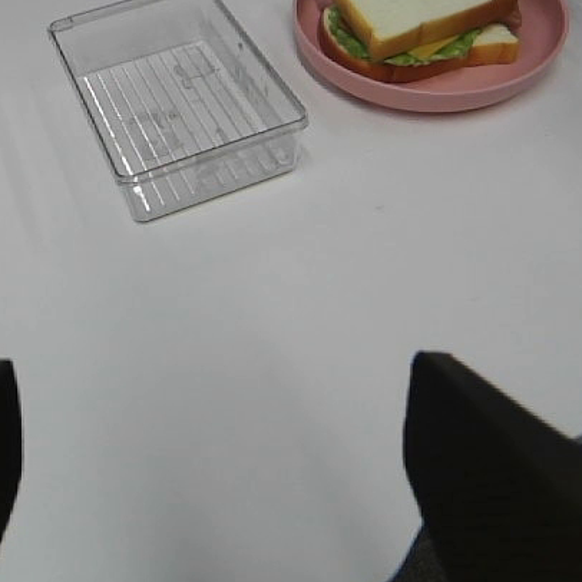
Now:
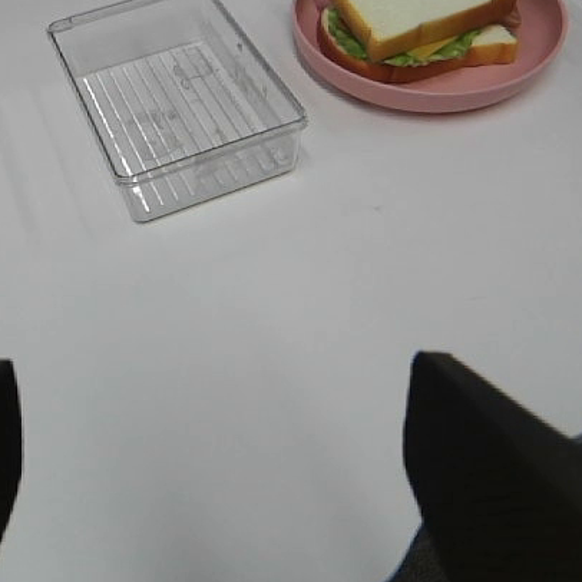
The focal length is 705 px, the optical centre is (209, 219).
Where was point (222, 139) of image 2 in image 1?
[223, 139]
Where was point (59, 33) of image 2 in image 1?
[60, 32]
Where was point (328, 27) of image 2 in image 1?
[329, 27]
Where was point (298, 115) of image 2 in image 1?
[299, 114]
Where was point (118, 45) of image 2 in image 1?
[118, 44]
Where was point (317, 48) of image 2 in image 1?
[318, 47]
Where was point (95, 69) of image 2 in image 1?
[95, 68]
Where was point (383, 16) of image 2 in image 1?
[384, 15]
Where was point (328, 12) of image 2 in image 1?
[329, 11]
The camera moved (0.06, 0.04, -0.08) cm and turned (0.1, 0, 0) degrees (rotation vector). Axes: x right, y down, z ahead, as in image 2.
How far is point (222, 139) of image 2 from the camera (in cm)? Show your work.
Match in image 1: (223, 139)
Lens distortion: small
Without the rotation = (223, 139) rotated by (-0.1, 0, 0) degrees = (223, 140)
Parallax in x = 223 − 222 = 1 px, too small to triangulate
Depth ≈ 52.2 cm
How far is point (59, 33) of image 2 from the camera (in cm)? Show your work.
Match in image 1: (60, 32)
Lens distortion: small
Without the rotation = (60, 32) rotated by (-0.1, 0, 0) degrees = (60, 33)
Parallax in x = 60 − 59 = 1 px, too small to triangulate
Depth ≈ 54.9 cm
